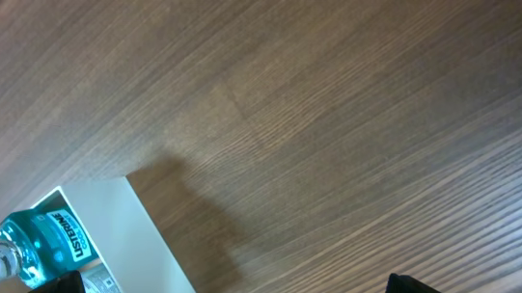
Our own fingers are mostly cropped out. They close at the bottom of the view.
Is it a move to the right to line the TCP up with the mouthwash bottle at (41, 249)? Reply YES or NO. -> NO.
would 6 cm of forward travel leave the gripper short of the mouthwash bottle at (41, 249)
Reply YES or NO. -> YES.
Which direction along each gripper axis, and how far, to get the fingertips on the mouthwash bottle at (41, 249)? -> Left 17.7 cm, down 10.2 cm, forward 14.5 cm.
